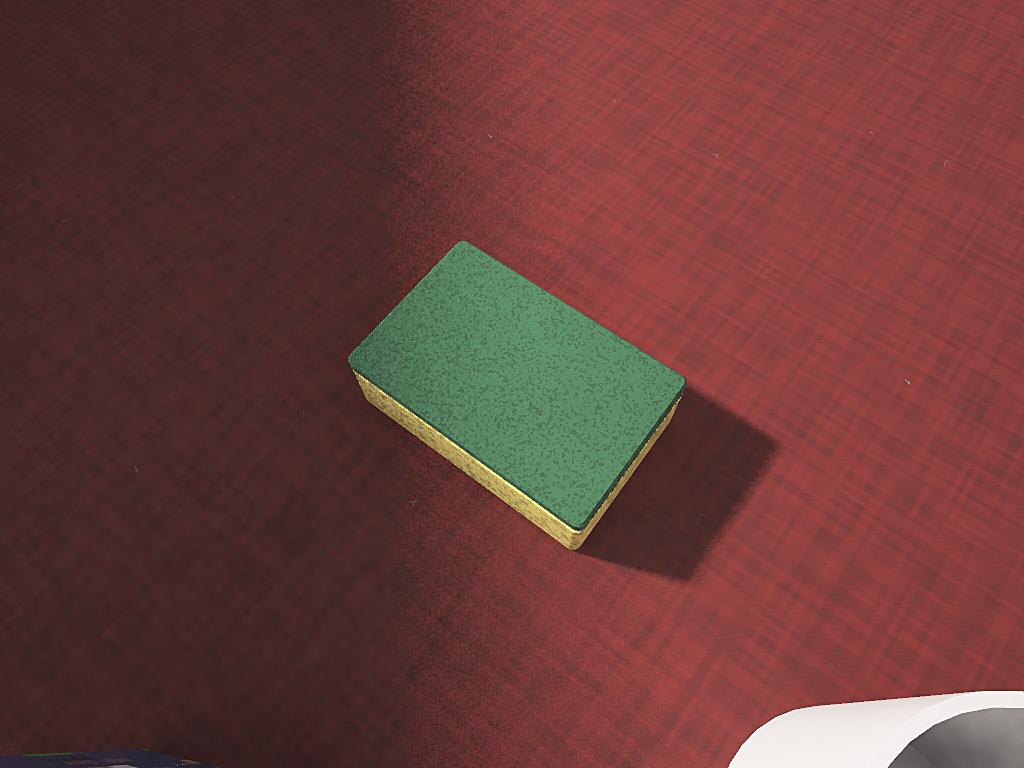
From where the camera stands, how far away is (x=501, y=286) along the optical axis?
25.5cm

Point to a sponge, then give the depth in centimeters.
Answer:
(518, 390), 23.7 centimeters

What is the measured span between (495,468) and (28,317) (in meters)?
0.21

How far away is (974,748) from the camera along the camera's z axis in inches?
7.27

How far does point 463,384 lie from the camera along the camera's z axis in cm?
23.8

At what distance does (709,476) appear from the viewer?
25.7cm

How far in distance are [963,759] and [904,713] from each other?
0.248 feet

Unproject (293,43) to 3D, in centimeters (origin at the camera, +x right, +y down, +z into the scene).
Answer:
(-10.9, -17.0, 35.8)

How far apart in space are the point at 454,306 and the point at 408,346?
0.072 ft

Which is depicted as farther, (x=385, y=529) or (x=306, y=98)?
(x=306, y=98)

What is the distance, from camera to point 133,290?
29.5 centimetres

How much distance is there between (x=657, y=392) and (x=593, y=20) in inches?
8.88

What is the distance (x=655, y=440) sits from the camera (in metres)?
0.26

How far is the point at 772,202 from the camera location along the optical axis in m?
0.31

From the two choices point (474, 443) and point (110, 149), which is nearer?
point (474, 443)

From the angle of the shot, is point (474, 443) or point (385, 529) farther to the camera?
point (385, 529)

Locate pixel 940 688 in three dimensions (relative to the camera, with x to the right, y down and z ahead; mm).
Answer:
(135, 96, 225)

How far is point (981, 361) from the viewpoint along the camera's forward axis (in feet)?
0.90
